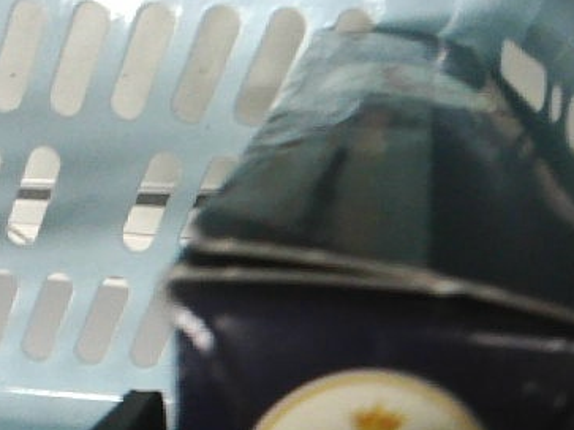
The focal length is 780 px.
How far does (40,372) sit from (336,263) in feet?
0.670

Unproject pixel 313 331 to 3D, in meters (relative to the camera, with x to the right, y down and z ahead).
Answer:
(0.002, 0.010, 0.068)

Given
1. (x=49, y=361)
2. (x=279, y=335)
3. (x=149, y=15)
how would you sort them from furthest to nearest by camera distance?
1. (x=49, y=361)
2. (x=149, y=15)
3. (x=279, y=335)

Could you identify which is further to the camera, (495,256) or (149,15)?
(149,15)

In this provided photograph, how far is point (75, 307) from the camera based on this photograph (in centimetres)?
24.3

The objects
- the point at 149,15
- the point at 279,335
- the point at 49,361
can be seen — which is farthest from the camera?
the point at 49,361

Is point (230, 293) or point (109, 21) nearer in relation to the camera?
point (230, 293)

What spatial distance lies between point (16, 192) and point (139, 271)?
0.043 m

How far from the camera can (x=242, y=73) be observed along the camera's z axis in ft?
0.702

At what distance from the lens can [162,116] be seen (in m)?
0.220

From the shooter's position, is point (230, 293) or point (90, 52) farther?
point (90, 52)

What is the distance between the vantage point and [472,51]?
19.8cm

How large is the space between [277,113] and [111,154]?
0.355ft

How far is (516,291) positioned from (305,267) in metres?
0.019

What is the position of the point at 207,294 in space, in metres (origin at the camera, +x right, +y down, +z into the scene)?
(-0.007, 0.007, 0.070)

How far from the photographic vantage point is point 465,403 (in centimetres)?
6.9

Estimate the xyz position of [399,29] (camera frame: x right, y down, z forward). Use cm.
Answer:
(2.9, -4.8, 20.4)

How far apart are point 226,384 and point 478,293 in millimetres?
24

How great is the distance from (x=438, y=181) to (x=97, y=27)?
151 mm

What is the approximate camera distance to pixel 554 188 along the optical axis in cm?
9.0

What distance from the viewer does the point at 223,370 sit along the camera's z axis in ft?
0.234

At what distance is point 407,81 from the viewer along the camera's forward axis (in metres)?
0.130

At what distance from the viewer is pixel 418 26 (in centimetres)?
20.5
